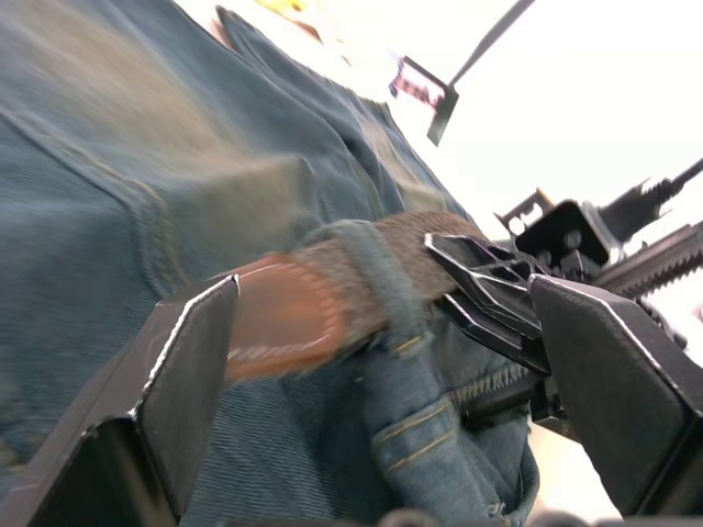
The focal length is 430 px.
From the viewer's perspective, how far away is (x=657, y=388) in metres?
0.061

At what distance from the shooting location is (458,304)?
14.2cm

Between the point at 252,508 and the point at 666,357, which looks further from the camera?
the point at 252,508

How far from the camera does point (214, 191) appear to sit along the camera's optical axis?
0.656ft

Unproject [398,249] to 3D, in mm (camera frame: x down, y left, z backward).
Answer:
(-3, -17, -142)

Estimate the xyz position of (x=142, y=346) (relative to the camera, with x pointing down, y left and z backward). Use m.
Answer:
(0.014, 0.032, -0.067)

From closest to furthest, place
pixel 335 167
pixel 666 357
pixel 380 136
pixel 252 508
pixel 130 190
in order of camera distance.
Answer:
pixel 666 357 < pixel 252 508 < pixel 130 190 < pixel 335 167 < pixel 380 136

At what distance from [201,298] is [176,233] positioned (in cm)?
9.5

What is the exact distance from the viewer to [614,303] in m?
0.077

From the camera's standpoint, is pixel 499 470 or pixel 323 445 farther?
pixel 499 470

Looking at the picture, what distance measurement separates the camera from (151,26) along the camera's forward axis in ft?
0.894

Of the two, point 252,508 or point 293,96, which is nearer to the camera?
point 252,508

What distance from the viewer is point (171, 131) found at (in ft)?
0.700

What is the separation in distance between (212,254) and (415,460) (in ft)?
0.349

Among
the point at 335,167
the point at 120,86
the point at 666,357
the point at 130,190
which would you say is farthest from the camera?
the point at 335,167

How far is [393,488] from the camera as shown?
0.457ft

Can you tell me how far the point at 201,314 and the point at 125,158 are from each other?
0.129 m

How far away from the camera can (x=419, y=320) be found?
0.135 meters

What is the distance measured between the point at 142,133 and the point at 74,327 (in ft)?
0.368

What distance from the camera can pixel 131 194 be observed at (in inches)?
6.48

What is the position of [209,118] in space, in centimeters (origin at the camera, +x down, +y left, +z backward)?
(-7.9, 7.7, -24.3)

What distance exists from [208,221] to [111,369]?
0.414ft

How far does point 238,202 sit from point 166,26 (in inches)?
6.47
